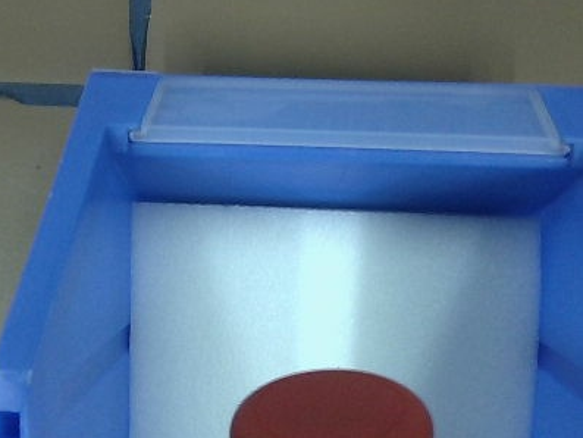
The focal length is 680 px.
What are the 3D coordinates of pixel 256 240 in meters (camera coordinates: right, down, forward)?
(-0.015, 0.009, 0.286)

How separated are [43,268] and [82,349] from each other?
3.6 centimetres

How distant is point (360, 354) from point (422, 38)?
0.463 feet

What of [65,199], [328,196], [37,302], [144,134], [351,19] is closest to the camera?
[37,302]

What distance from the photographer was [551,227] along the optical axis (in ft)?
0.907

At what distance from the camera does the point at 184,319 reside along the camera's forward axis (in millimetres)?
287

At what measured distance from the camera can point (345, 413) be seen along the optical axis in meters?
0.139

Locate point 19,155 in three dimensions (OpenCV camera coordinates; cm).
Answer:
(-12.5, -2.9, 31.4)

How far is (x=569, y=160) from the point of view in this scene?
0.244m

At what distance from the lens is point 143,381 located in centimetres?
28.9

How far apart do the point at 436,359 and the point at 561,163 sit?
0.314 feet

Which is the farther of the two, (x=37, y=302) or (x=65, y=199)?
(x=65, y=199)

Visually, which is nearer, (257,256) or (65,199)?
(65,199)

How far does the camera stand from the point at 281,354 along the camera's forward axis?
11.34 inches

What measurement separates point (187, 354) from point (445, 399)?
4.40 inches

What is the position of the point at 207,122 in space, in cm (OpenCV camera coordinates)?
(-3.0, -3.5, 24.9)

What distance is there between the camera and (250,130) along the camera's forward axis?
247mm

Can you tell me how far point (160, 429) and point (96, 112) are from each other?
0.450ft

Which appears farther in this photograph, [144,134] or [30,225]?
[30,225]

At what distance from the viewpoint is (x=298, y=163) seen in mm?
248

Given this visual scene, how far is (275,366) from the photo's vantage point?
0.946ft

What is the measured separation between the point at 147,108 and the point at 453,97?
0.373ft

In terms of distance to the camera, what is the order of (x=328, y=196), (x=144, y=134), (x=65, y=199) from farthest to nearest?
(x=328, y=196), (x=144, y=134), (x=65, y=199)
